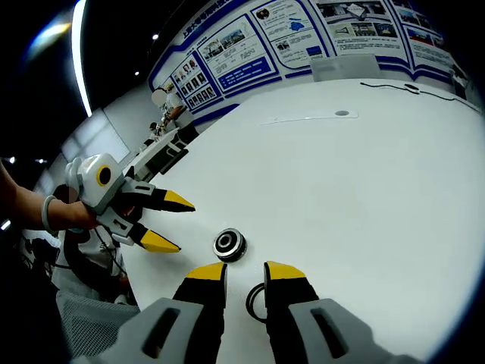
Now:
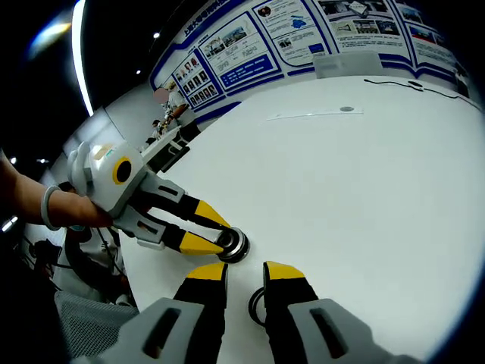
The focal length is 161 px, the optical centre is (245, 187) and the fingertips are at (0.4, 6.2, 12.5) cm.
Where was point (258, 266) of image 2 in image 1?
[257, 266]
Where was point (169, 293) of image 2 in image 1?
[169, 293]
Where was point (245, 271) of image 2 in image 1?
[243, 271]
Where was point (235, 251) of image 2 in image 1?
[232, 251]
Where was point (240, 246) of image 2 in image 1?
[238, 246]
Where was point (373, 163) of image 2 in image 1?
[367, 166]
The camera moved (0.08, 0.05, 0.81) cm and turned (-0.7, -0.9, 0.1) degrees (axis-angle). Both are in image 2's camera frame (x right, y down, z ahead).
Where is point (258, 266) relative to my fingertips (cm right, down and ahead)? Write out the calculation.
Match in image 1: (257, 266)
Lens distortion: small
Without the rotation = (257, 266) rotated by (0.7, 0.9, -0.1) degrees = (260, 264)
Disparity in x = 260 - 258 = 2 px, too small to triangulate
Depth by eye ≈ 15.9 cm
Right of the camera ≈ 1.4 cm
Down from the camera ≈ 8.6 cm
Offset = (right, down, depth) - fingertips = (1.4, 8.6, 15.9) - (0.4, 6.2, 12.5) = (1.0, 2.4, 3.4) cm
Is that point where the fingertips would close? no
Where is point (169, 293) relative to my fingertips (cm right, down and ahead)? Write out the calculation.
Match in image 1: (169, 293)
Lens distortion: too large to triangulate
Depth by eye ≈ 17.1 cm
Right of the camera ≈ -10.7 cm
Down from the camera ≈ 15.0 cm
Offset = (right, down, depth) - fingertips = (-10.7, 15.0, 17.1) - (0.4, 6.2, 12.5) = (-11.1, 8.8, 4.6) cm
Is that point where the fingertips would close? no
